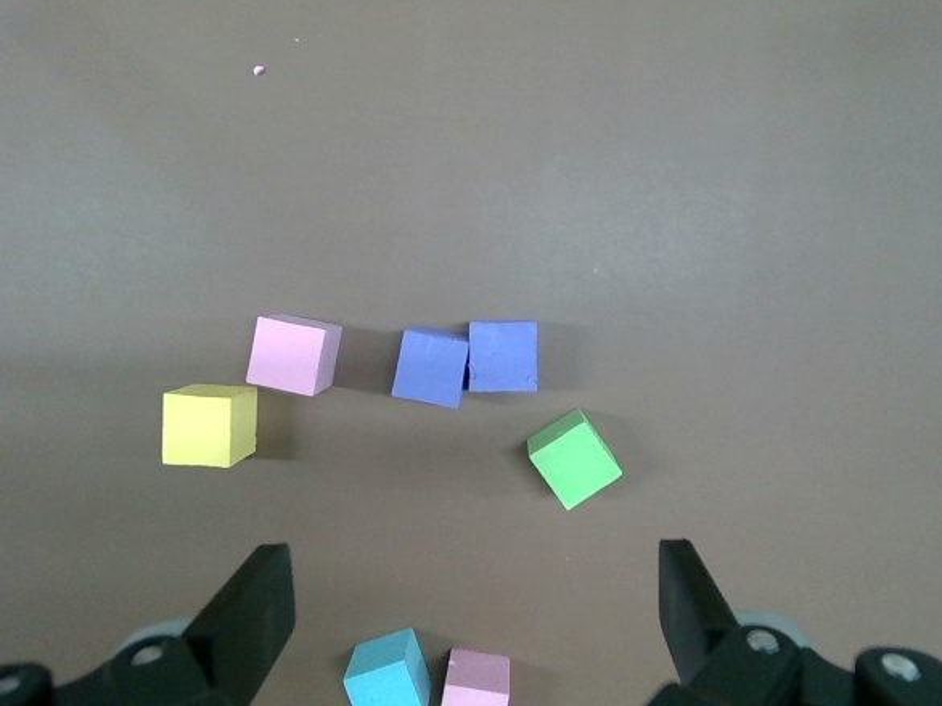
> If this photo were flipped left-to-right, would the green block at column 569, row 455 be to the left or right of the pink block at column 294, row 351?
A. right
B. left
B
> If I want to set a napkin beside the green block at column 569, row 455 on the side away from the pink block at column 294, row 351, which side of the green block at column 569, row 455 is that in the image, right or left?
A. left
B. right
B
